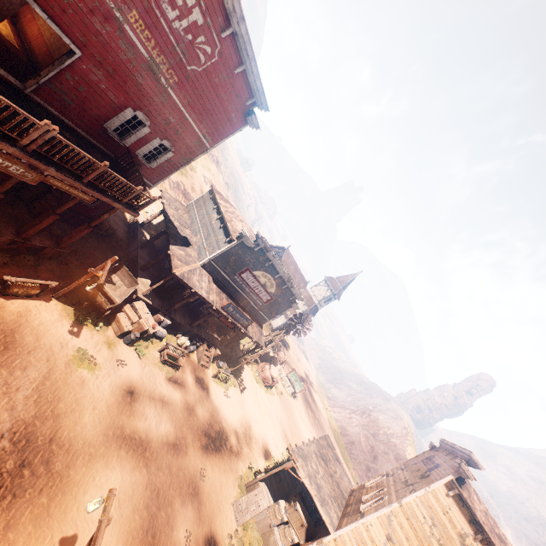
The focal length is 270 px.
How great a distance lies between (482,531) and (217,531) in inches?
501

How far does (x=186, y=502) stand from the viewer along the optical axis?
41.0 feet

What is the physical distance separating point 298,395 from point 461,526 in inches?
1186

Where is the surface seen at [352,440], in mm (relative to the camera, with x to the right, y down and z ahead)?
(15888, 33390, 54375)

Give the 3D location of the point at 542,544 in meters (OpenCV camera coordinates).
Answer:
(71.05, 71.72, 72.06)

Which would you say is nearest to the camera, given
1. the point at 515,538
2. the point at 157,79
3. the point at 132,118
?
the point at 157,79

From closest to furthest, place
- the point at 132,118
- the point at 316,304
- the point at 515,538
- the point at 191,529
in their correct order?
the point at 191,529 → the point at 132,118 → the point at 316,304 → the point at 515,538

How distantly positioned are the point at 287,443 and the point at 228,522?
1445cm

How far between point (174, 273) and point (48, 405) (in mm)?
7843

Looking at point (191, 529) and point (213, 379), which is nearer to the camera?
point (191, 529)

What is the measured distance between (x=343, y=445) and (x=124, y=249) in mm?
53211

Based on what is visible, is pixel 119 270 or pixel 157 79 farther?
pixel 119 270

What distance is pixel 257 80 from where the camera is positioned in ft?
42.6

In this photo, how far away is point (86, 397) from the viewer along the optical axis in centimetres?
1085

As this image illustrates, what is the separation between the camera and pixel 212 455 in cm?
1602

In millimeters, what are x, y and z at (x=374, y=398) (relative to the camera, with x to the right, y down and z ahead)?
(27634, 34109, 74000)

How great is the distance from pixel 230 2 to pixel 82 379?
15.4 meters

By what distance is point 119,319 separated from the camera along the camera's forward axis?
46.4ft

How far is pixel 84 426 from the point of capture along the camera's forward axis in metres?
10.2

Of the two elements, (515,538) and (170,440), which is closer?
(170,440)

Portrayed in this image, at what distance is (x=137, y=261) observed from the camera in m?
18.1

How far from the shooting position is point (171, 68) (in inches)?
429

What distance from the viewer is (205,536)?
40.8ft
